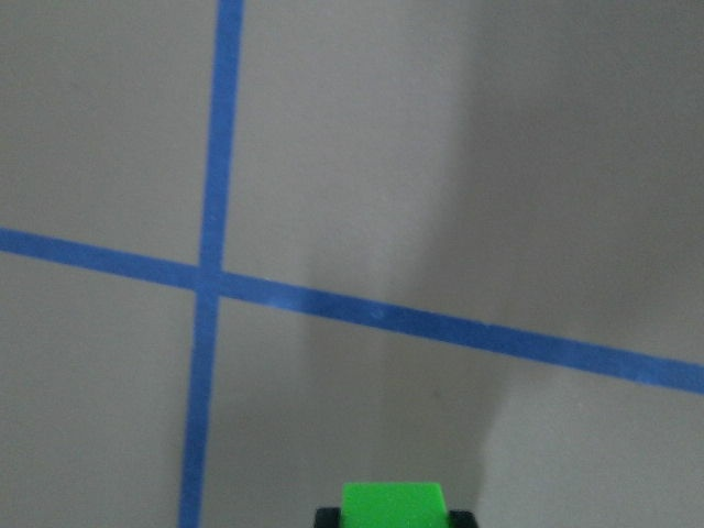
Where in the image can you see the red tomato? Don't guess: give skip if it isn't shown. skip
